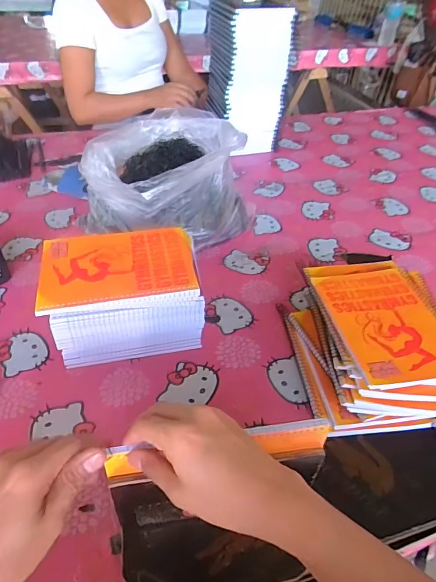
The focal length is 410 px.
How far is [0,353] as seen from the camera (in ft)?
1.983

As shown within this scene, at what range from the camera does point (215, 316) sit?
682 millimetres

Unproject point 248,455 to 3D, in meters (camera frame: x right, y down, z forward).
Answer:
(0.023, 0.122, 0.302)

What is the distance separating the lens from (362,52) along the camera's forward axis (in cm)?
244.3

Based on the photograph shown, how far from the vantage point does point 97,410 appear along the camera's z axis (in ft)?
1.777

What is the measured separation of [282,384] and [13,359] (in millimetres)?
396

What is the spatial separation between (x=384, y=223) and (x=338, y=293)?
416mm

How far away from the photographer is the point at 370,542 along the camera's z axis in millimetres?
317

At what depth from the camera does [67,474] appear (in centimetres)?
30.7

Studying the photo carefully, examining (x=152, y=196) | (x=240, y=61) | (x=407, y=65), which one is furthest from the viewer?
(x=407, y=65)

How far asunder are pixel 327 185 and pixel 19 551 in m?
0.982

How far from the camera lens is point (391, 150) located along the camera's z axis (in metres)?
1.217

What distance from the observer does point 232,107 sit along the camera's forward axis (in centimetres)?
108.1

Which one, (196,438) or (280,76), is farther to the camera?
(280,76)

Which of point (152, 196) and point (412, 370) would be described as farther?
point (152, 196)

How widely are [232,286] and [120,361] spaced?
24.4cm

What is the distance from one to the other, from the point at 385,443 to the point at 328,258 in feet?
1.289

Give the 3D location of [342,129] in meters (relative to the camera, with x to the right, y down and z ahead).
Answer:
(0.425, -0.553, 1.395)

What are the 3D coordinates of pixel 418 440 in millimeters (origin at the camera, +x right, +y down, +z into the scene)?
(259, 194, 528)

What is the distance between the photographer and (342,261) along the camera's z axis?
812 mm

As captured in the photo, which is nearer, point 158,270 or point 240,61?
point 158,270

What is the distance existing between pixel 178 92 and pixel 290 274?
74.2 cm

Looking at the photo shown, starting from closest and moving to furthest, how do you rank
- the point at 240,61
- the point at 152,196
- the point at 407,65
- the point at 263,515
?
the point at 263,515, the point at 152,196, the point at 240,61, the point at 407,65
